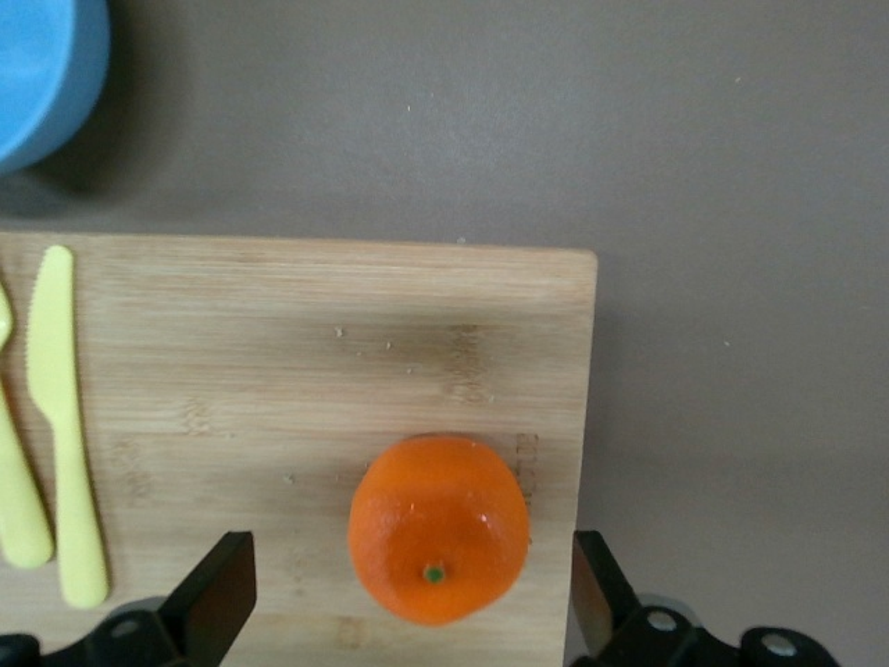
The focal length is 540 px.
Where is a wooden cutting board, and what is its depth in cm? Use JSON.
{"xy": [279, 391], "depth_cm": 24.4}
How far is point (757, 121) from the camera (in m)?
0.235
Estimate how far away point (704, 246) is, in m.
0.245
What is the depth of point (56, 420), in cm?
24.1
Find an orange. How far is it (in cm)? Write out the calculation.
Location: (441, 528)
Edges: (400, 443), (472, 611)
Apparent size = √((472 - 400)² + (611 - 443)²) = 183 px
Real size ≈ 7.1 cm
Distance from the camera = focal length × real size / apparent size = 540 × 7.1 / 183 = 21.0 cm
